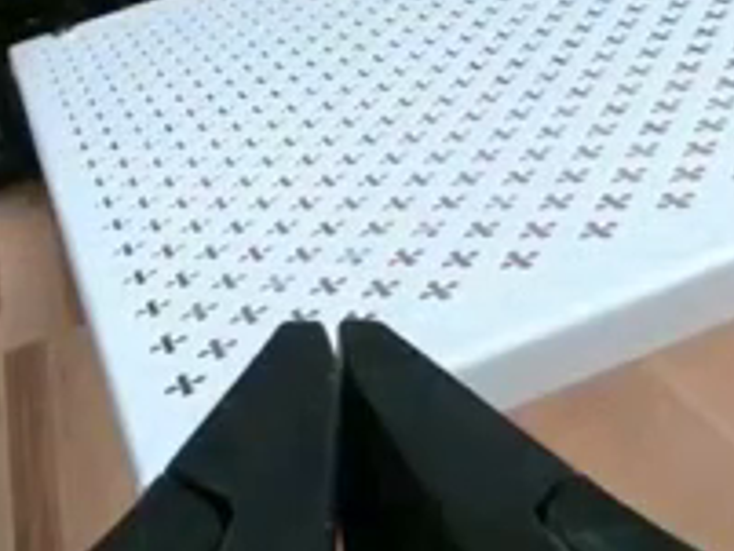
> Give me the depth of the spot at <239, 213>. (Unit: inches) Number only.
10
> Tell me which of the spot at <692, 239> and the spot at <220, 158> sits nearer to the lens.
spot at <692, 239>
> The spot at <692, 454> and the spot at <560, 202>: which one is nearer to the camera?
spot at <560, 202>
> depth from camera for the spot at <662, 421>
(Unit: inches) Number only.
15
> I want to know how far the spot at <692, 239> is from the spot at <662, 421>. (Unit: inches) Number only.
8
